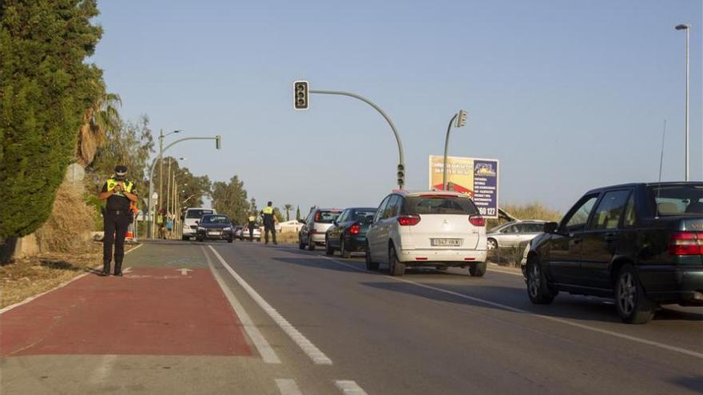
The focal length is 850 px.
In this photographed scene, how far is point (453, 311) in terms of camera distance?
11547mm

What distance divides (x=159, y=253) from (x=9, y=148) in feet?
37.2

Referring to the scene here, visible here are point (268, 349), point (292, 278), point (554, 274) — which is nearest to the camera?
point (268, 349)

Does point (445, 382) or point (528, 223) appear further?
point (528, 223)

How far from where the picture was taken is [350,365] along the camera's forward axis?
7453 mm

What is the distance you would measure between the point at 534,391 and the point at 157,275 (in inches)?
431

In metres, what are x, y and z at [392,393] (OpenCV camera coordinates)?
(0.31, 1.47, 6.36)

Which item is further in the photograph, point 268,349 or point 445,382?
point 268,349

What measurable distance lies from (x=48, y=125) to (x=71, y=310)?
492cm

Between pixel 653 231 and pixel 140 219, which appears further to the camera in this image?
pixel 140 219

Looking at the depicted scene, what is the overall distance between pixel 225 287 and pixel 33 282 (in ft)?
10.4

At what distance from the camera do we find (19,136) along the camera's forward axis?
13.5 metres

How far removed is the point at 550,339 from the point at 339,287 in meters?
6.37

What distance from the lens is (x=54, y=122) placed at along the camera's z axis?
47.0 ft

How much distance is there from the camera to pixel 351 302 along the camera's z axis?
1258 cm

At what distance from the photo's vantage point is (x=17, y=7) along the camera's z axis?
48.3ft

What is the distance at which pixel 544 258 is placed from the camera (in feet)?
41.0

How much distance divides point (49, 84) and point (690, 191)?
10.2 metres

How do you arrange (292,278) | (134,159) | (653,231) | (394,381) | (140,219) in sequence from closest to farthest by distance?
1. (394,381)
2. (653,231)
3. (292,278)
4. (134,159)
5. (140,219)

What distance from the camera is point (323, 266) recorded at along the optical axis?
2120 cm

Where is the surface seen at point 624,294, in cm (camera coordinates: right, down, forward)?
(332, 118, 1028)

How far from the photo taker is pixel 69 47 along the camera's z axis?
16281 millimetres

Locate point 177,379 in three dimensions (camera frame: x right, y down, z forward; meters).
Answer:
(-1.36, 1.42, 6.61)
